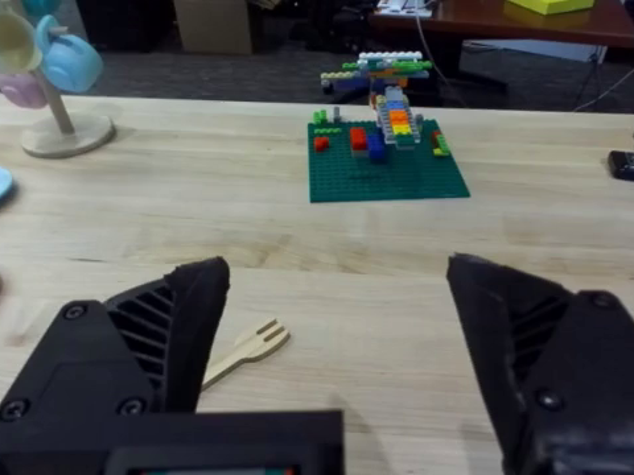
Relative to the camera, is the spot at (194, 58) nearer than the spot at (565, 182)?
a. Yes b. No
b
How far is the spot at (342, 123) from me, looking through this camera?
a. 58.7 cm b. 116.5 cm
a
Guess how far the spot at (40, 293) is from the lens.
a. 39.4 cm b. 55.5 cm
a
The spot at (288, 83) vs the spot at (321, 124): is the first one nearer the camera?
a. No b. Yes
a
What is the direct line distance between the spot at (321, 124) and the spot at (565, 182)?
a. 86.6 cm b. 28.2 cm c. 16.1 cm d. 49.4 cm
b
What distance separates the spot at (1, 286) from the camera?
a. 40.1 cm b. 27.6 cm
a
